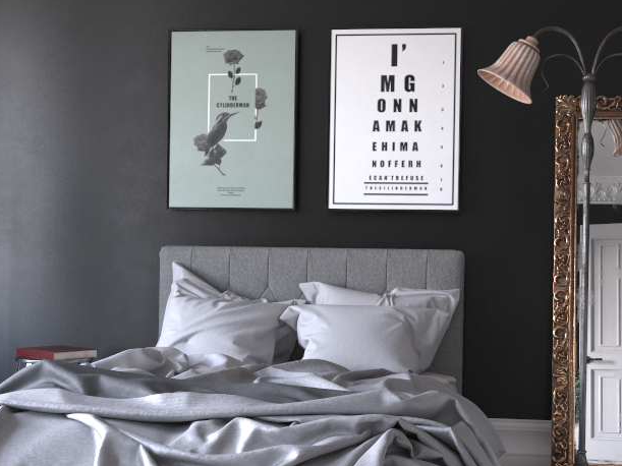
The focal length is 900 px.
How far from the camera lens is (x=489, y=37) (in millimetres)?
5224

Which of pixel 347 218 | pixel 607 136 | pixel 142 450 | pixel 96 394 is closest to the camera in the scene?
pixel 142 450

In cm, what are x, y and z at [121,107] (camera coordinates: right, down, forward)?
(-114, -76, 565)

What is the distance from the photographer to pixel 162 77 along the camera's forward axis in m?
5.60

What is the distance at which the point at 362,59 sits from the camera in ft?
17.4

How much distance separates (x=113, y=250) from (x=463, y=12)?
2.54 m

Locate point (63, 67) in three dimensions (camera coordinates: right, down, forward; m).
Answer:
(-1.51, -1.01, 5.73)

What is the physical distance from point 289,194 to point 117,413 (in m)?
2.54

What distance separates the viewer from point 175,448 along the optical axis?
2.71 m

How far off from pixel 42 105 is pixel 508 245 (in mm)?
2971

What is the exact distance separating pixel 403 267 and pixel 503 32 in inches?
58.4

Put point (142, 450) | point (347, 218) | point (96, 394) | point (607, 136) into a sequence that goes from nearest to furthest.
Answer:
point (142, 450) < point (96, 394) < point (607, 136) < point (347, 218)

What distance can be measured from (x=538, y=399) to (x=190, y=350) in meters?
1.99

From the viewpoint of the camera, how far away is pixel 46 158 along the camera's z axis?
18.8 ft

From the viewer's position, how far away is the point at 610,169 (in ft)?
16.4

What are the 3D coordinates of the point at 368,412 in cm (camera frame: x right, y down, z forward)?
(19, 59, 294)

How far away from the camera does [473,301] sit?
518 centimetres

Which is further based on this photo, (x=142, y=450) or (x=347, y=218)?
(x=347, y=218)

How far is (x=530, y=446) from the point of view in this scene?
5.06 metres

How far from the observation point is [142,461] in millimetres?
2717

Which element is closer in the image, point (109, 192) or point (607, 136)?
point (607, 136)

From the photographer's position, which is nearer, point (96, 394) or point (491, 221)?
point (96, 394)

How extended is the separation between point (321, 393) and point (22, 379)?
115cm
